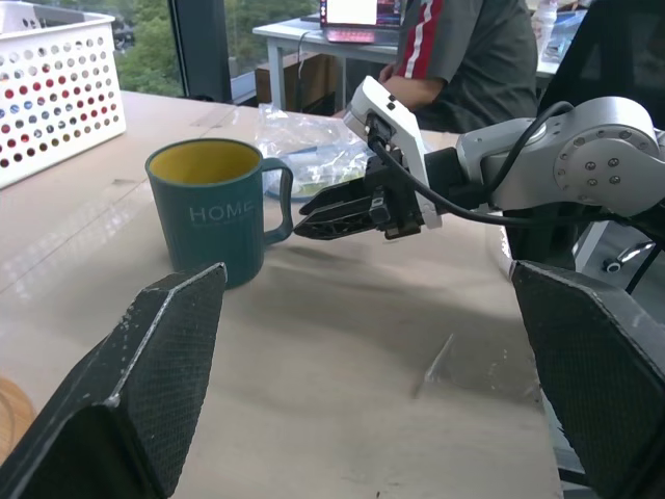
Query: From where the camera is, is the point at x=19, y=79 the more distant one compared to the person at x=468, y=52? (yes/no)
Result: no
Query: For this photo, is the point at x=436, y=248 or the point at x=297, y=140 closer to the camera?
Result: point at x=436, y=248
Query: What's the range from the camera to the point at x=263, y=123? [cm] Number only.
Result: 58
